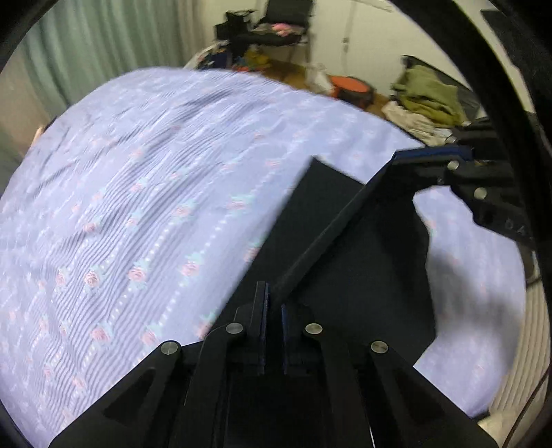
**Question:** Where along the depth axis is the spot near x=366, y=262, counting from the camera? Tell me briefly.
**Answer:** 0.214 metres from the camera.

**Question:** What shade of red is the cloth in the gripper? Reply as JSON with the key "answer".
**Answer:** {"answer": "The cloth in the gripper isn't red; it's black."}

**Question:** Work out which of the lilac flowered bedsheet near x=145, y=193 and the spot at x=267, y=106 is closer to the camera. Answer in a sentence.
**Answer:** That would be the lilac flowered bedsheet near x=145, y=193.

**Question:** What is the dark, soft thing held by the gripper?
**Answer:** A piece of black fabric or clothing

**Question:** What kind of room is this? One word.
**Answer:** Bedroom

